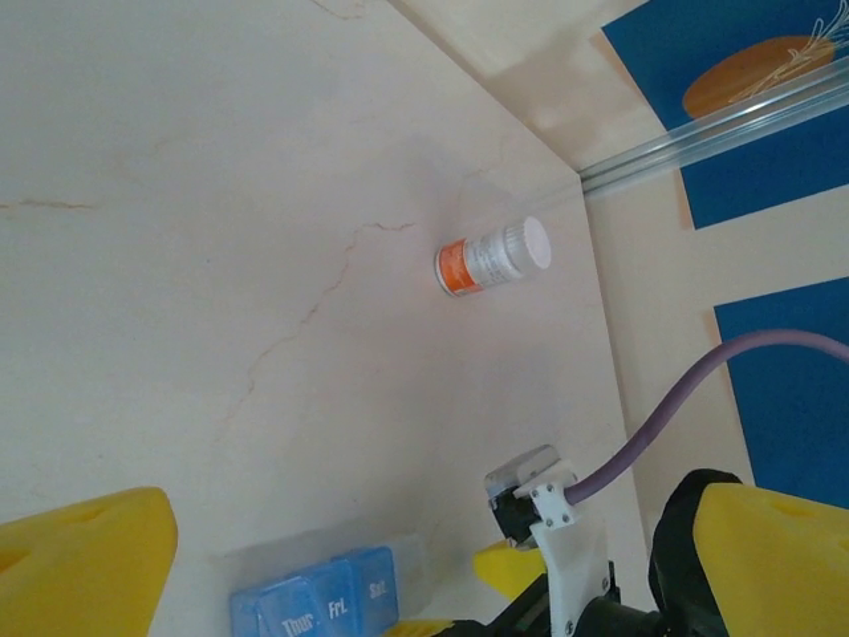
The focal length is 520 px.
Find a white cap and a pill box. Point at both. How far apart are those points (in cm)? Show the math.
White cap: at (531, 244), depth ≈ 37.5 cm
Pill box: at (312, 604), depth ≈ 23.6 cm
Offset in the image plane ≈ 22.3 cm
Depth offset = 37.5 - 23.6 = 13.9 cm
Straight-line distance = √(offset in the image plane² + depth offset²) = √(22.3² + 13.9²) = 26.3 cm
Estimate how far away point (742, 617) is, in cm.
8.5
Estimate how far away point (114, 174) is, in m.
0.234
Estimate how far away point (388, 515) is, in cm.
31.4
